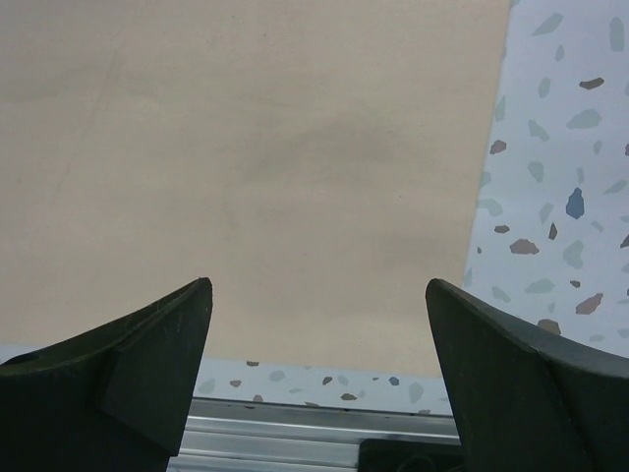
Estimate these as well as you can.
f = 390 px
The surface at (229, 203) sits 11 in from the camera.
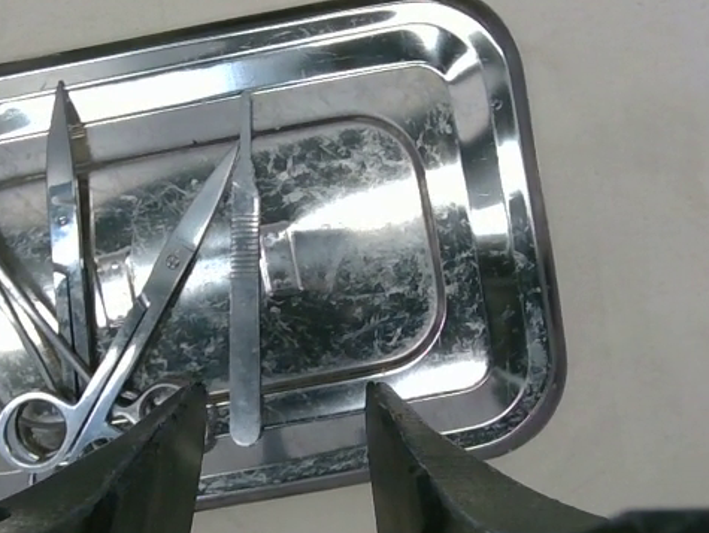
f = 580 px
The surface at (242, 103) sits 8 in from the camera.
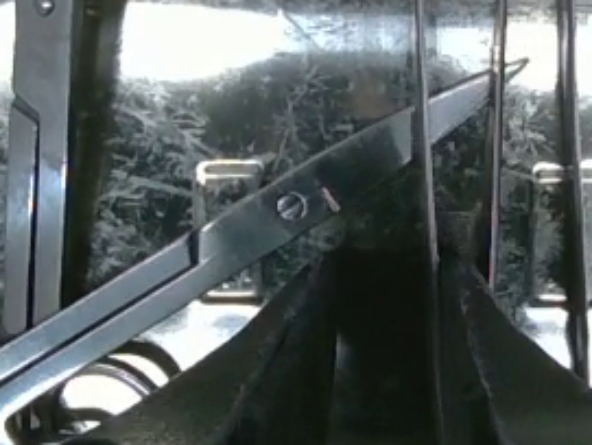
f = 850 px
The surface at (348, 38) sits 6 in from the camera.
